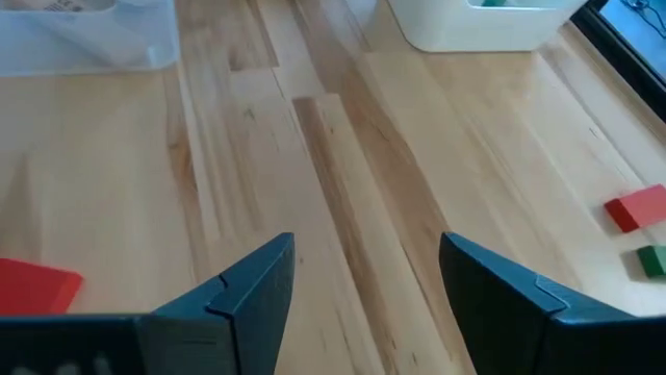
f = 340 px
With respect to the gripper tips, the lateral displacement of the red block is 9.9 inches right.
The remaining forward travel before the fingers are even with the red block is 6.8 inches.
